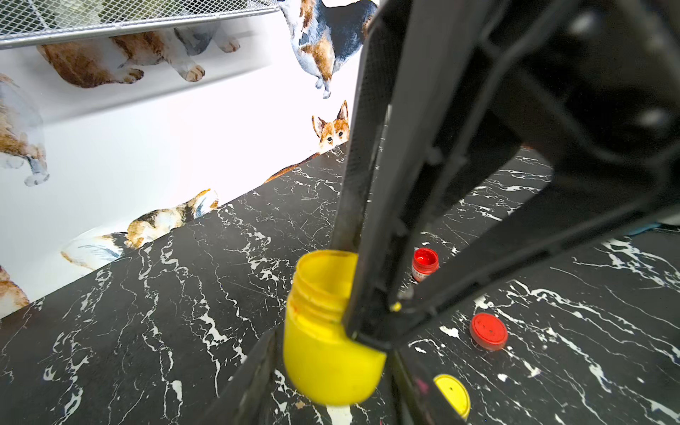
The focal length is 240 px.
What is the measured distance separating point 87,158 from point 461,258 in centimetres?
61.0

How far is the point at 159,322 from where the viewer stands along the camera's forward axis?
33.1 cm

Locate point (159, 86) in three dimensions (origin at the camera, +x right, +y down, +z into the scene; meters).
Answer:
(-0.338, -0.220, 0.465)

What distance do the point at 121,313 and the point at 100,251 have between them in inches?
7.98

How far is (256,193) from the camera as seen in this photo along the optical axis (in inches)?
22.96

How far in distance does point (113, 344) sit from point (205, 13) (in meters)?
0.47

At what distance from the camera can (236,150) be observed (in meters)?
0.59

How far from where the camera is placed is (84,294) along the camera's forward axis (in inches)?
15.62

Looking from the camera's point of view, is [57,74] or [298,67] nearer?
[57,74]

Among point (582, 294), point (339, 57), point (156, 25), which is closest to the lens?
point (582, 294)

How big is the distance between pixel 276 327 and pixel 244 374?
25.0cm

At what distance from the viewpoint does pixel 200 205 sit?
22.61 inches

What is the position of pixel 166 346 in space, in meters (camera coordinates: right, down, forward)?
(-0.210, 0.165, 0.301)

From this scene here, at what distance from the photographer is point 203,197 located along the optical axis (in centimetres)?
57.4

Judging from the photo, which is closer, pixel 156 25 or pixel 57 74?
pixel 156 25

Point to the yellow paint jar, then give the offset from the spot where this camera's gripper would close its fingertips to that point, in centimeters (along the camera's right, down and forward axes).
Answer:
(324, 368), offset (-0.3, -0.6, -2.6)

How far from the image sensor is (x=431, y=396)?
0.06m

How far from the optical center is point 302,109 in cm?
66.9
